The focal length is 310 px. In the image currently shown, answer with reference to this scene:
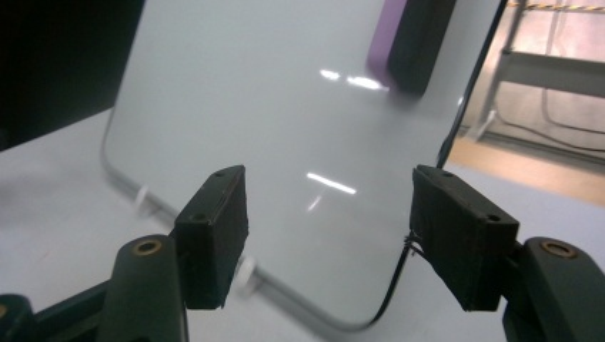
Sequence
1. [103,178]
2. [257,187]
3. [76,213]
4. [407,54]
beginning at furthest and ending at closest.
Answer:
[103,178] > [76,213] > [257,187] > [407,54]

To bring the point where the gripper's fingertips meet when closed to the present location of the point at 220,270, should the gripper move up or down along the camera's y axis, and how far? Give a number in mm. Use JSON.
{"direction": "down", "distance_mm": 17}

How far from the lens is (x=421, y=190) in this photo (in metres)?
0.096

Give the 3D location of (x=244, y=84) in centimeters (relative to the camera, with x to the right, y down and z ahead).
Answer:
(-5.4, -8.1, 29.4)

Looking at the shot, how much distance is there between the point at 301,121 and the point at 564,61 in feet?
5.490

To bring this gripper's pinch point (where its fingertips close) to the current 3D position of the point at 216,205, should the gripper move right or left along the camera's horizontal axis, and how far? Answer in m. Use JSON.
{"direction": "left", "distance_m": 0.030}

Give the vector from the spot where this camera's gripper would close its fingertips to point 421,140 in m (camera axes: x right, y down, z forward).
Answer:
(0.072, -0.027, 0.098)

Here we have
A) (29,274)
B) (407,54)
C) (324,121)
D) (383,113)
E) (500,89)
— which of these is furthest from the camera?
(500,89)

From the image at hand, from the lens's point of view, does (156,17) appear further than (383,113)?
Yes

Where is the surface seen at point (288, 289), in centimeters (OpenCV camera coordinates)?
(-1.0, 9.5, 24.7)

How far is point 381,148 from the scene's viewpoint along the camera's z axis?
0.730 feet

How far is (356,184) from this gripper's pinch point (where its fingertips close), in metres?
0.121

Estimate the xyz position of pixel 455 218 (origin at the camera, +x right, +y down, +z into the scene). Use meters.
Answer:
(0.039, 0.012, 0.079)

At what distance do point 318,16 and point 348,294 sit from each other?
22.2 centimetres

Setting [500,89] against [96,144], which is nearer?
[96,144]

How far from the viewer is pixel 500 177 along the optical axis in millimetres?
376

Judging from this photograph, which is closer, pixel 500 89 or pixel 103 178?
pixel 103 178

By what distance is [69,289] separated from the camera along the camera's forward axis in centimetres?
29.0

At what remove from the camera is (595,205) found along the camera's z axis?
13.13 inches

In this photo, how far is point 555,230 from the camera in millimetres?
310

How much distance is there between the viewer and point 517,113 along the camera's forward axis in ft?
5.438

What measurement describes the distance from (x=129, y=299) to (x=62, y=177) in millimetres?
484

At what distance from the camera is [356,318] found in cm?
21.9

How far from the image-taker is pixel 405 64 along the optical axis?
0.202 m

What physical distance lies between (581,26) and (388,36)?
190.3 cm

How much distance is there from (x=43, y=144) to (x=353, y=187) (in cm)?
53.6

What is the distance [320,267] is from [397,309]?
8.2cm
